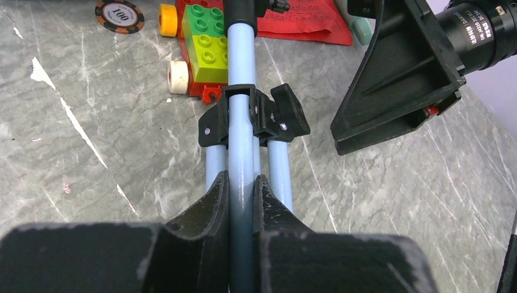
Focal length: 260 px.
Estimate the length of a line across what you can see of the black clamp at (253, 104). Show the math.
Actual span ≈ 2.8 cm
Edges: (253, 84), (254, 134)
Span in the image = sqrt((254 - 253)^2 + (134 - 84)^2) = 50 px
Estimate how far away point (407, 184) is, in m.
0.309
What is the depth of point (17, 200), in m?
0.156
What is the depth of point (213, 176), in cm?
16.3
